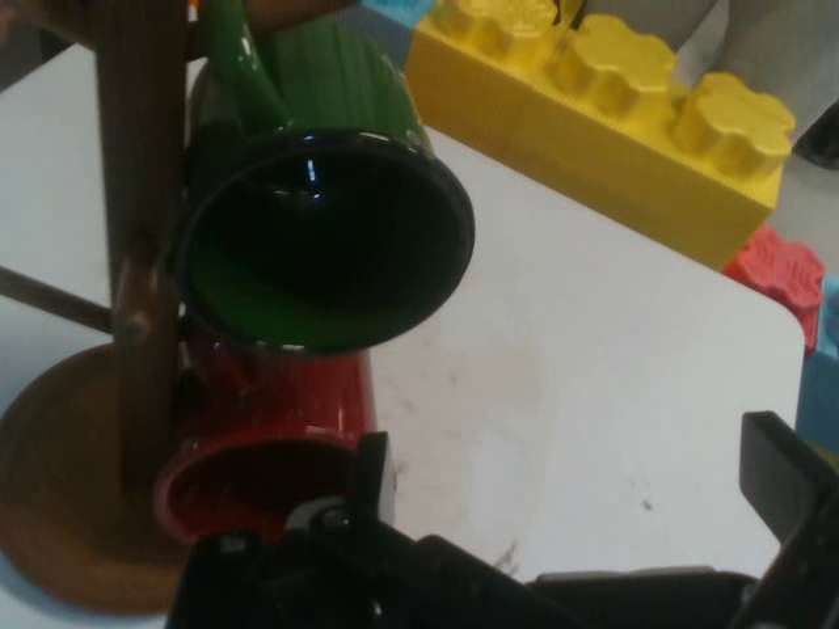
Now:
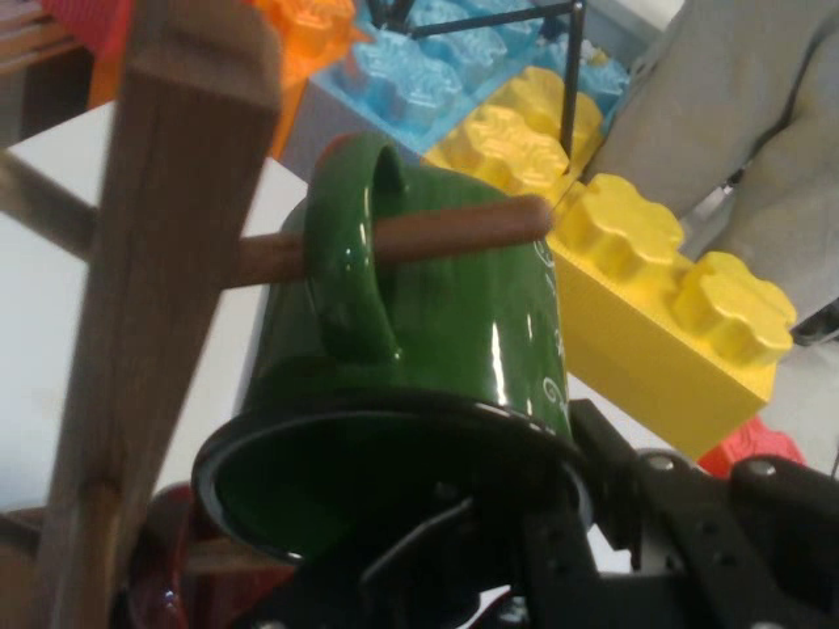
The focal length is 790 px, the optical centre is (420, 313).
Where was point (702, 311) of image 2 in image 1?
[701, 132]
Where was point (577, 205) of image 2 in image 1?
[568, 49]
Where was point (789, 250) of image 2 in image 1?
[784, 60]
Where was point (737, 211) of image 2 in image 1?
[732, 29]
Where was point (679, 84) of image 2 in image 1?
out of view
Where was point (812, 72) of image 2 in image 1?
out of view
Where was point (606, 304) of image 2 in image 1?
[608, 141]
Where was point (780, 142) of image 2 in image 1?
out of view
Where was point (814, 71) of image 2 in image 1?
out of view
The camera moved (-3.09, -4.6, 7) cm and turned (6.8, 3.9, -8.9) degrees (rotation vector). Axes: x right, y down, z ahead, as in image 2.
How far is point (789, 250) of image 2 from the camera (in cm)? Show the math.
Match in image 1: (784, 60)
Lens distortion: small
Without the rotation = (784, 60) rotated by (-6.8, -3.9, 8.9) degrees = (738, 217)
Disparity in x = 738 − 789 = -51 px
Pixels from centre = 738 − 420 = 318 px
Depth = (focal length × move right − pixels from centre × move ahead) ÷ disparity = (790 × (-3.09) − 318 × 7) ÷ (-51) = (-2441.1 − 2226) ÷ (-51) = -4667.1 ÷ (-51) = 91.5 cm
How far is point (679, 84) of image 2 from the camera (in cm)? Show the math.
Match in image 1: out of view, so can't triangulate
Depth by eye ≈ 91.3 cm
